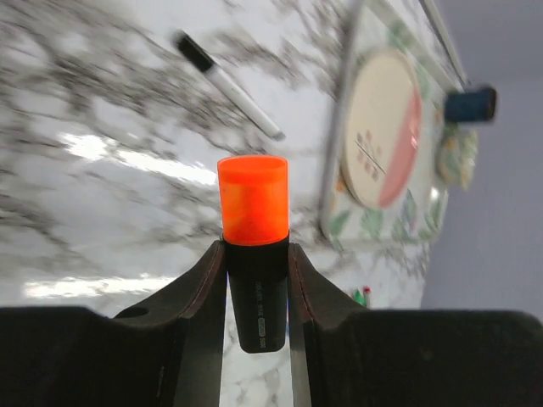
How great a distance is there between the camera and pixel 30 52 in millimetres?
172

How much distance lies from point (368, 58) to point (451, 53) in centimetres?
38.6

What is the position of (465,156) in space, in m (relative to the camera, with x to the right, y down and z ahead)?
(0.363, -0.097, 0.624)

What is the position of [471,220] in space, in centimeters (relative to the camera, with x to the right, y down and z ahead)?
(44.8, 3.0, 74.8)

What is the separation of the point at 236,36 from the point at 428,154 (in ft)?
1.56

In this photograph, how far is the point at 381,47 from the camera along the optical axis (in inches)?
16.66

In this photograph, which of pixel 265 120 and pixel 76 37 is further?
pixel 265 120

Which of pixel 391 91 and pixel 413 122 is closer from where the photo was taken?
pixel 391 91

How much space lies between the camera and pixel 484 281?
0.71 meters

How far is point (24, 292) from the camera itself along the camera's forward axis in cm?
18.7

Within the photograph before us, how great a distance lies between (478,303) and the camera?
2.341 feet

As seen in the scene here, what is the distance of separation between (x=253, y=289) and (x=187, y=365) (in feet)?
0.22

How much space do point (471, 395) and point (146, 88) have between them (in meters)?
0.24

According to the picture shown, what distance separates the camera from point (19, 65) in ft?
0.56

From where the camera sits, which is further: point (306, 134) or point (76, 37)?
point (306, 134)

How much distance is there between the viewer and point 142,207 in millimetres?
231

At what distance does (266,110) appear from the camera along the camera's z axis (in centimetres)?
30.4

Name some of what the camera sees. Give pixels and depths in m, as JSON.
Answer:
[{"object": "thick black plastic highlighter", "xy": [259, 305], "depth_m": 0.140}, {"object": "black cap", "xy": [196, 52], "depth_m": 0.234}]
